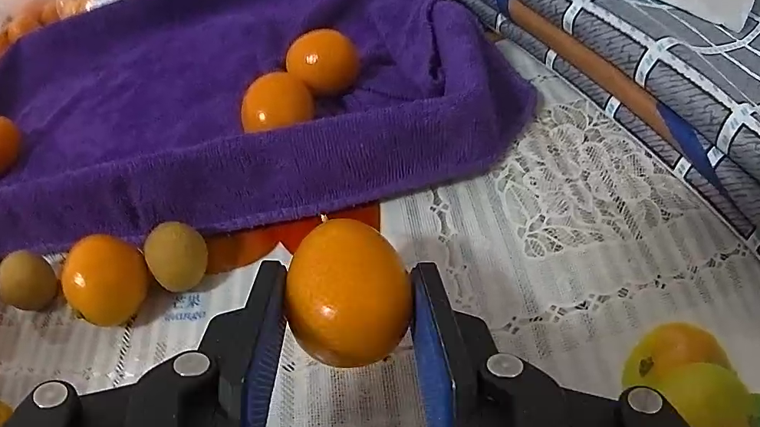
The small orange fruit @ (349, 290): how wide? 3.0 cm
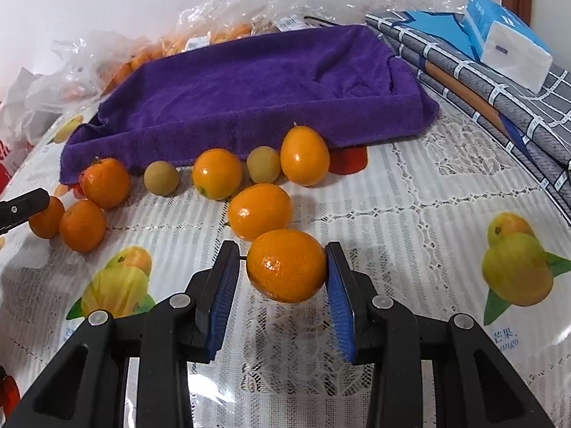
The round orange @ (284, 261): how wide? 3.2 cm
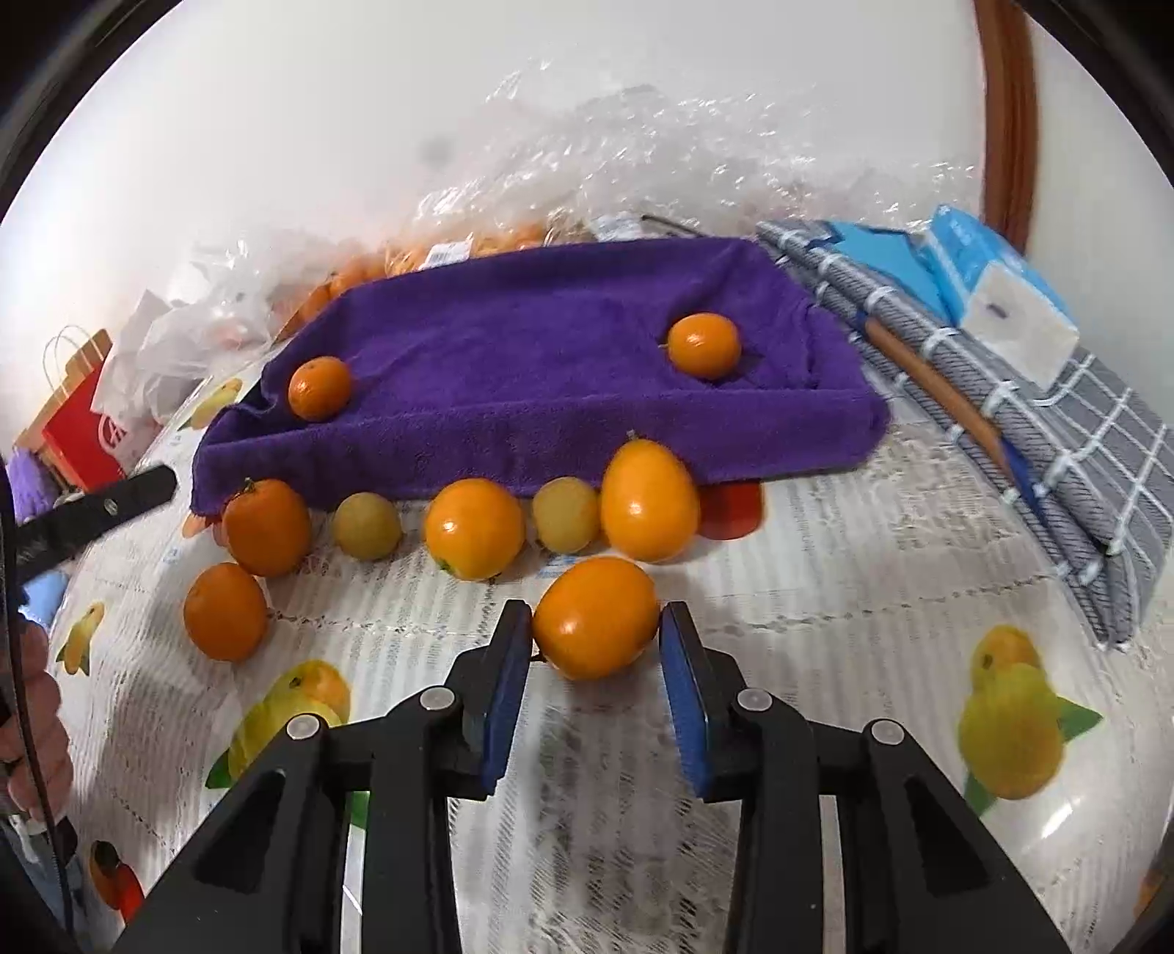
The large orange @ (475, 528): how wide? 3.3 cm
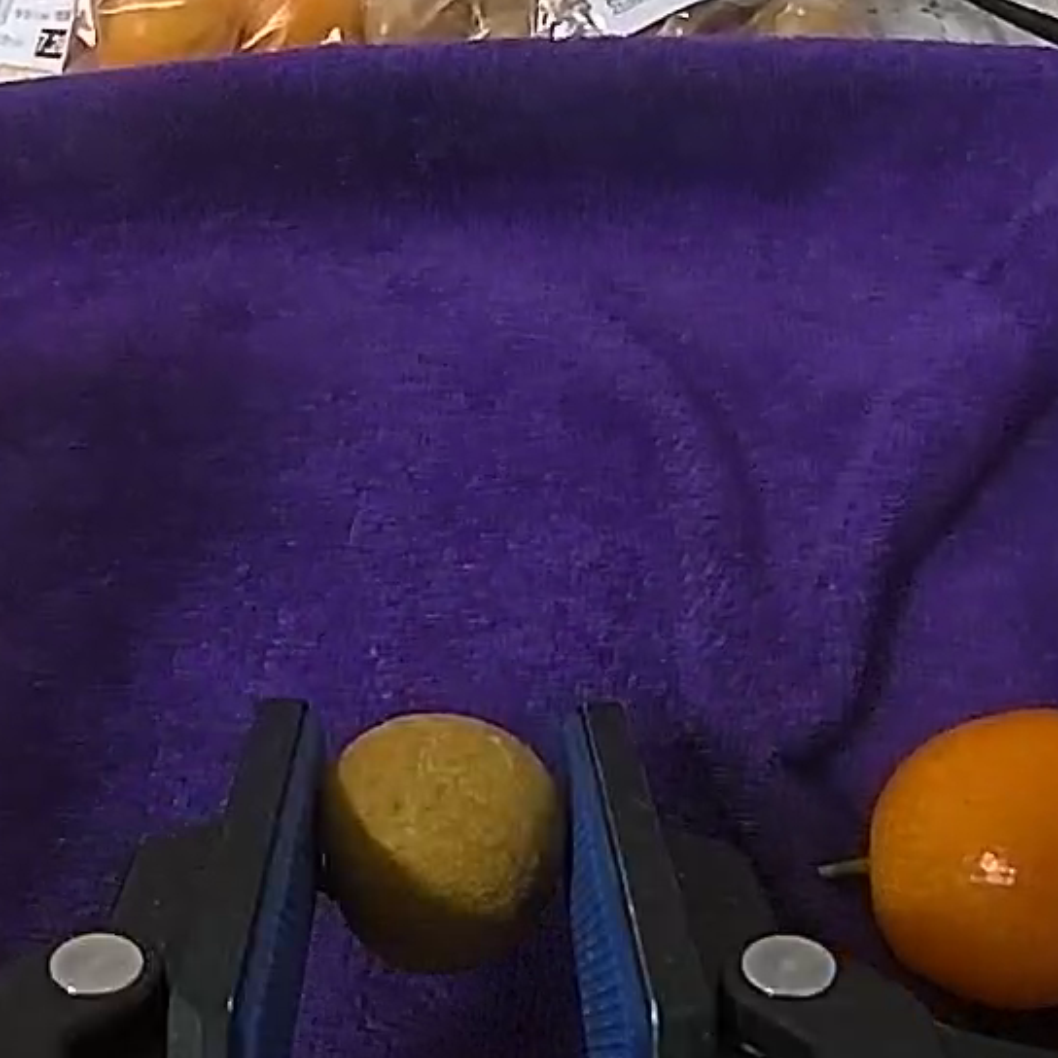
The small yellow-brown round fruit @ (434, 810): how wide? 2.3 cm
